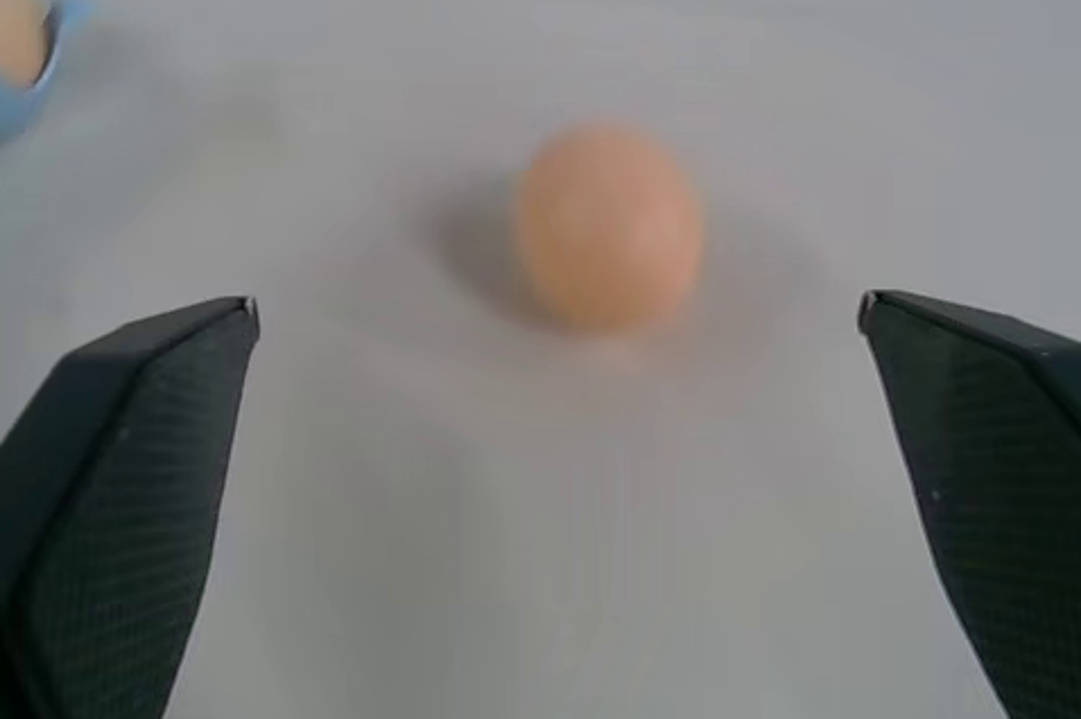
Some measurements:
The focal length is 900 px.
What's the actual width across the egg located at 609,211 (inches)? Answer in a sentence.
To fit around the egg located at 609,211, the fingers should spread 1.5 in.
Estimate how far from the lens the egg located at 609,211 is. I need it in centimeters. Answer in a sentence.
From the viewpoint of this photo, the egg located at 609,211 is 17.5 cm away.
